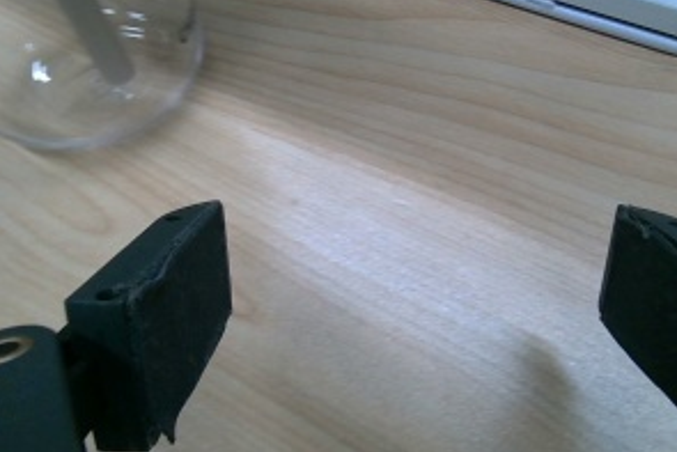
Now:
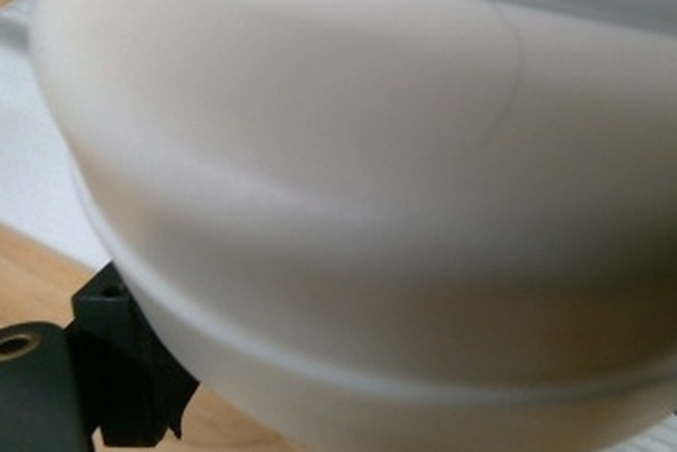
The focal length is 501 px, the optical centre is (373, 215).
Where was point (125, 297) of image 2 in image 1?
on the gripper
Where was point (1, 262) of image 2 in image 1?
out of view
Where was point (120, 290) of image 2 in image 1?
on the gripper
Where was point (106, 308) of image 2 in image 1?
on the gripper
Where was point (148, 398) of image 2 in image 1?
on the gripper
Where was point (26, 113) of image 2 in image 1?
out of view
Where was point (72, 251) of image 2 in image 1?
out of view
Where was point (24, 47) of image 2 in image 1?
out of view
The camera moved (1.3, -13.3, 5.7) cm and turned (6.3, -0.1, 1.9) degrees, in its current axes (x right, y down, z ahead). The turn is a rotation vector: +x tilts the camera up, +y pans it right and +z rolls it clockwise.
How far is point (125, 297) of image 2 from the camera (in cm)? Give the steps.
Same point in image 1: it moves with the camera, so can't triangulate
Depth ≈ 7.2 cm
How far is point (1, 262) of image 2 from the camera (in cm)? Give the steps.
Same point in image 1: out of view, so can't triangulate
Depth ≈ 18.7 cm
